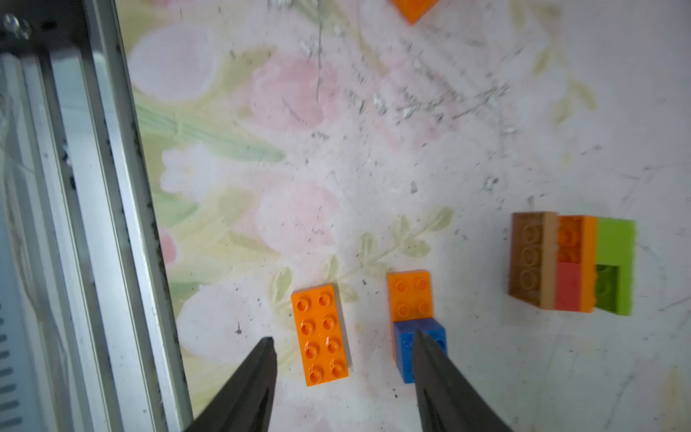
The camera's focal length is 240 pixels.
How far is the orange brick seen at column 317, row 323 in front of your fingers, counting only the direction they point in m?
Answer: 0.064
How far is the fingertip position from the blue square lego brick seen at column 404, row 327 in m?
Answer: 0.092
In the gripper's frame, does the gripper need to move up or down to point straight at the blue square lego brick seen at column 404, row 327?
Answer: down
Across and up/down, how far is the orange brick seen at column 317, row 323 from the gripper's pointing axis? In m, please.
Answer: 0.019 to the left, then 0.062 down
